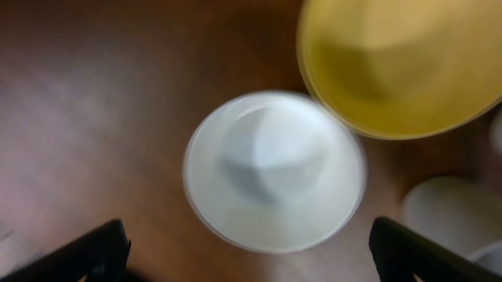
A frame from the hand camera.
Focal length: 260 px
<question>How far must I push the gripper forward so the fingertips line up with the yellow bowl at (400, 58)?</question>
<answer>11.5 cm</answer>
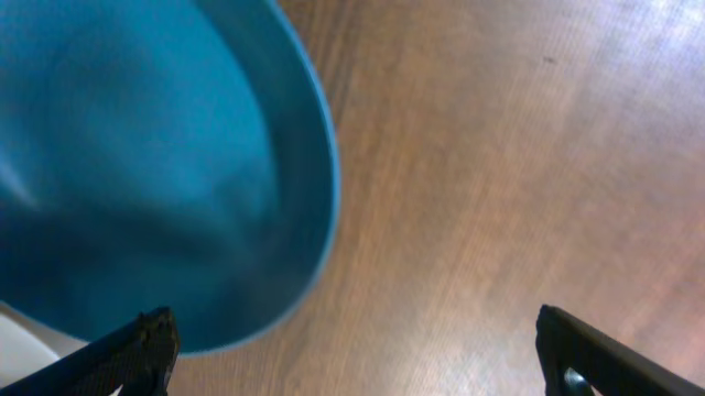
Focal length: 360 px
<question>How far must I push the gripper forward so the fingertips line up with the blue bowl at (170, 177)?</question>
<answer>10.7 cm</answer>
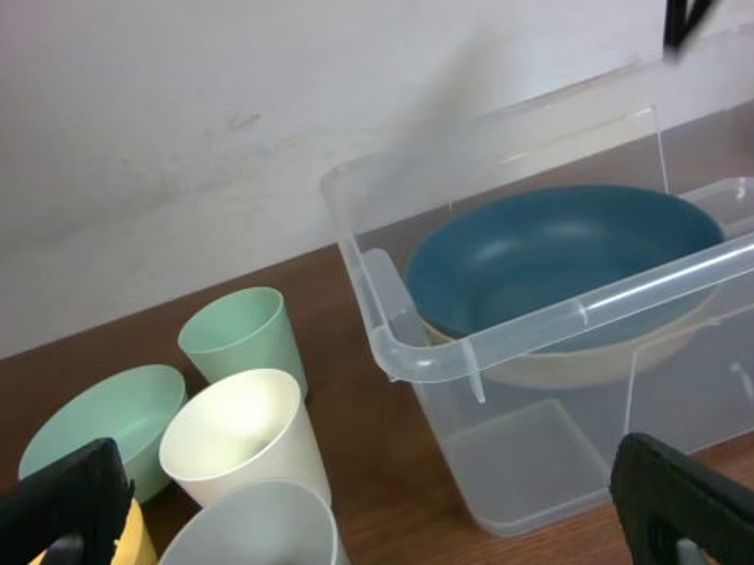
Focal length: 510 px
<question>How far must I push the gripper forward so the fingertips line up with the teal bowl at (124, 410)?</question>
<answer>25.5 cm</answer>
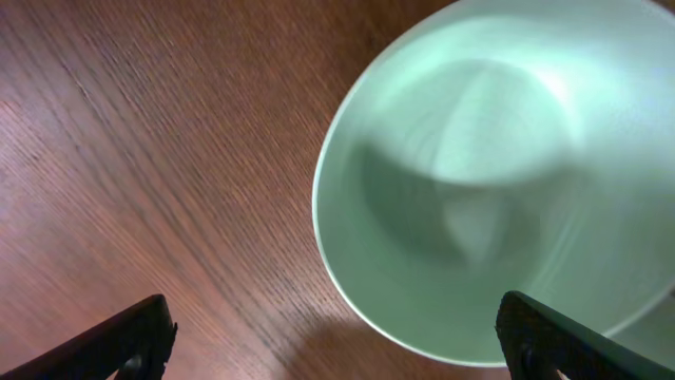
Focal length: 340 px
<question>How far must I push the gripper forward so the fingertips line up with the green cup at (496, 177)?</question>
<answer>6.4 cm</answer>
